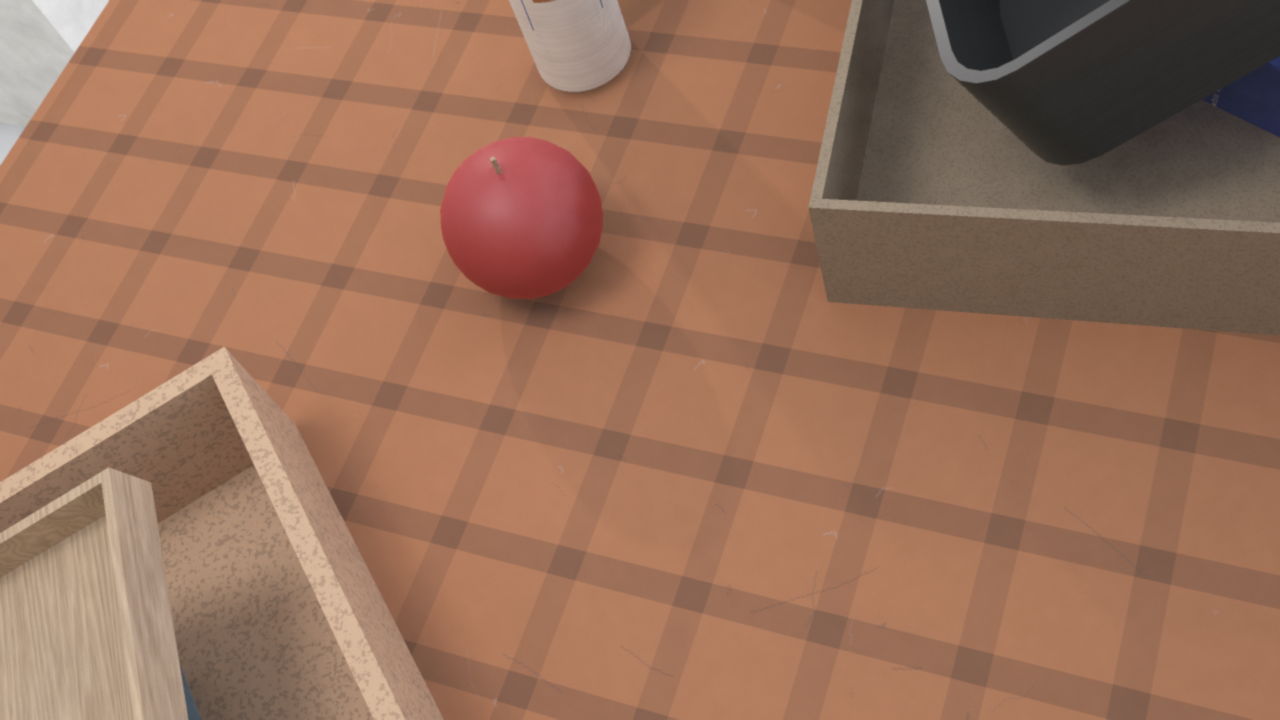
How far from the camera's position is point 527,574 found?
626mm

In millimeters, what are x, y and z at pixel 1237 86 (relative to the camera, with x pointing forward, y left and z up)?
(645, -274, 125)

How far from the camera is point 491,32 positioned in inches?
31.71

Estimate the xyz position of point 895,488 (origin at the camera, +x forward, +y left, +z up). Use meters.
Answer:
(0.607, -0.110, -0.055)

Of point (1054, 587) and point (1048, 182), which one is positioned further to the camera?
point (1048, 182)

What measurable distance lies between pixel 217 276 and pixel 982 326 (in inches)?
15.83

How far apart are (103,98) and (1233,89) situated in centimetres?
63.3

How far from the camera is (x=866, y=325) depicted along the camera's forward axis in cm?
65.2

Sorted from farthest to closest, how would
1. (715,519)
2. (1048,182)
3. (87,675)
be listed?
(1048,182) > (715,519) > (87,675)

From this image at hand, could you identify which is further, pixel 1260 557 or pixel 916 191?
pixel 916 191

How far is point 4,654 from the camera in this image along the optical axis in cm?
57.2

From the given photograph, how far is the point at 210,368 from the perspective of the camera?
0.629 meters

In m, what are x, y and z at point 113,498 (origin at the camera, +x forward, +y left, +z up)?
(0.546, 0.205, -0.054)

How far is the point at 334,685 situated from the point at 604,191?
0.280m

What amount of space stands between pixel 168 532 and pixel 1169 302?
0.472 m

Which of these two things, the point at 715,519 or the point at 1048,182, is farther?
the point at 1048,182

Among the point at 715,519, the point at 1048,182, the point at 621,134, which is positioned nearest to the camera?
the point at 715,519

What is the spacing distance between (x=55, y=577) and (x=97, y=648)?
43 millimetres

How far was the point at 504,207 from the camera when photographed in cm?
64.6

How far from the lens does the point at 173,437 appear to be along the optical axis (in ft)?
2.109

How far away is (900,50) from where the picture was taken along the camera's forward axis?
2.385 feet

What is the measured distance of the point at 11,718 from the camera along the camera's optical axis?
0.558 m

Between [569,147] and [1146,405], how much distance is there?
1.056ft
